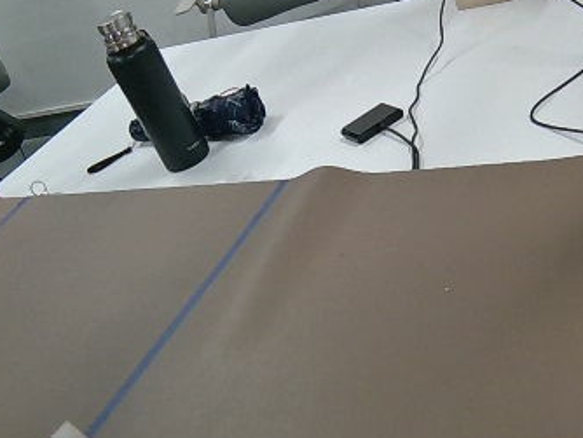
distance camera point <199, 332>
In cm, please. 64
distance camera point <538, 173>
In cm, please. 63
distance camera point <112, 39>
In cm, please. 109
